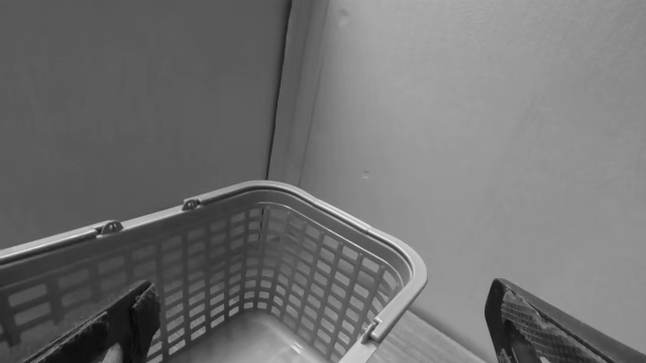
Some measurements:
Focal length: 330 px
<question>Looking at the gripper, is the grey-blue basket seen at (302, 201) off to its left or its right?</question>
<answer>Left.</answer>
